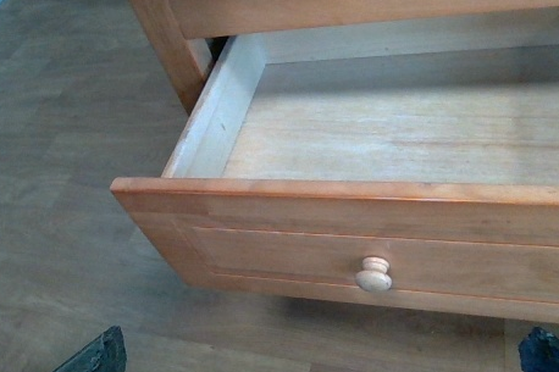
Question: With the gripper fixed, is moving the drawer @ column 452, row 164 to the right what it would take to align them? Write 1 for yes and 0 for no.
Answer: 0

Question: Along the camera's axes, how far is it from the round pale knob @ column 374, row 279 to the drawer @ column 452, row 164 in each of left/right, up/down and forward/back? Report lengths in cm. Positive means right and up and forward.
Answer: 8.6, 9.0, 9.3

